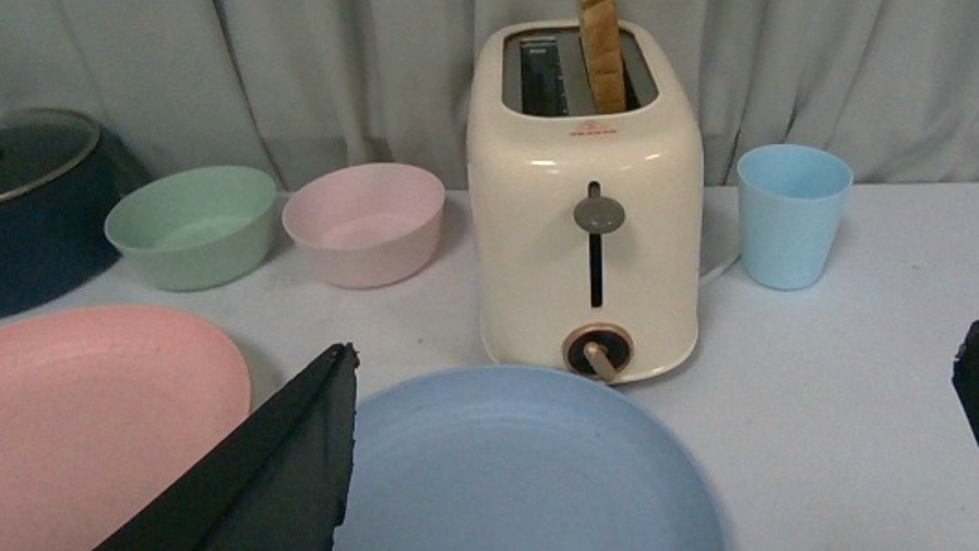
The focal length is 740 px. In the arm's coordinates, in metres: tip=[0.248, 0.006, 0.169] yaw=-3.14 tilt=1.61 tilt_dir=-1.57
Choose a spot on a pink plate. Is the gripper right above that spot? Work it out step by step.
Pink plate: at (100, 400)
Spot straight below the gripper: below the image
Offset right in the image: about -0.293 m
Offset up in the image: about 0.244 m
Image right, in the arm's axes = (cos(yaw), sin(yaw)) = (cos(-3.14), sin(-3.14)) = (-1.000, -0.002)
Image up, in the arm's axes = (-sin(yaw), cos(yaw)) = (0.002, -1.000)
Move = offset right * image right + offset up * image up = -0.293 * (-1.000, -0.002) + 0.244 * (0.002, -1.000) = (0.293, -0.243) m
Target = tip + move = (0.248, 0.006) + (0.293, -0.243) = (0.541, -0.237) m
Length of the move = sqrt(0.293^2 + (-0.243)^2) = 0.381 m
Lined up (within 0.02 m)? 0.381 >= 0.02, so no
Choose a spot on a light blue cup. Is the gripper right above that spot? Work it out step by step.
Light blue cup: at (791, 233)
Spot straight below the gripper: below the image
Offset right in the image: about 0.134 m
Offset up in the image: about 0.336 m
Image right, in the arm's axes = (cos(yaw), sin(yaw)) = (cos(-3.14), sin(-3.14)) = (-1.000, -0.002)
Image up, in the arm's axes = (-sin(yaw), cos(yaw)) = (0.002, -1.000)
Move = offset right * image right + offset up * image up = 0.134 * (-1.000, -0.002) + 0.336 * (0.002, -1.000) = (-0.133, -0.336) m
Target = tip + move = (0.248, 0.006) + (-0.133, -0.336) = (0.115, -0.330) m
Length of the move = sqrt((-0.133)^2 + (-0.336)^2) = 0.361 m
Lined up (within 0.02 m)? 0.361 >= 0.02, so no
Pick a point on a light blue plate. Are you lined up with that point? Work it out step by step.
Light blue plate: at (516, 492)
Spot straight below the gripper: below the image
Offset right in the image: about -0.042 m
Offset up in the image: about 0.178 m
Image right, in the arm's axes = (cos(yaw), sin(yaw)) = (cos(-3.14), sin(-3.14)) = (-1.000, -0.002)
Image up, in the arm's axes = (-sin(yaw), cos(yaw)) = (0.002, -1.000)
Move = offset right * image right + offset up * image up = -0.042 * (-1.000, -0.002) + 0.178 * (0.002, -1.000) = (0.042, -0.178) m
Target = tip + move = (0.248, 0.006) + (0.042, -0.178) = (0.290, -0.172) m
Length of the move = sqrt(0.042^2 + (-0.178)^2) = 0.183 m
Lined up (within 0.02 m)? 0.183 >= 0.02, so no
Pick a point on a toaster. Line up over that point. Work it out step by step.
Toaster: at (586, 200)
Spot straight below the gripper: below the image
Offset right in the image: about -0.003 m
Offset up in the image: about 0.230 m
Image right, in the arm's axes = (cos(yaw), sin(yaw)) = (cos(-3.14), sin(-3.14)) = (-1.000, -0.002)
Image up, in the arm's axes = (-sin(yaw), cos(yaw)) = (0.002, -1.000)
Move = offset right * image right + offset up * image up = -0.003 * (-1.000, -0.002) + 0.230 * (0.002, -1.000) = (0.003, -0.230) m
Target = tip + move = (0.248, 0.006) + (0.003, -0.230) = (0.251, -0.224) m
Length of the move = sqrt(0.003^2 + (-0.230)^2) = 0.230 m
Lined up already (within 0.02 m)? 0.230 >= 0.02, so no
